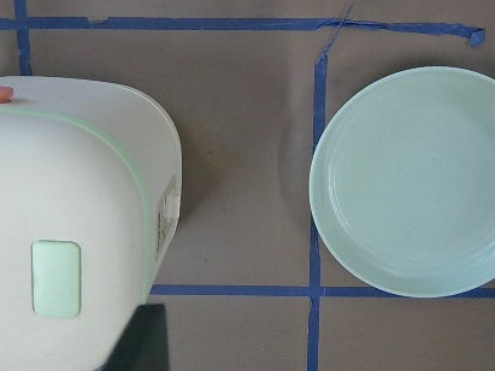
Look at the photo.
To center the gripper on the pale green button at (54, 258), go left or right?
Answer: left
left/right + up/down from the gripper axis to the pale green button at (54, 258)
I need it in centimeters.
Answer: left by 13.9 centimetres, then down by 3.3 centimetres
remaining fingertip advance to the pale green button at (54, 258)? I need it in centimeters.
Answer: 13.5 centimetres
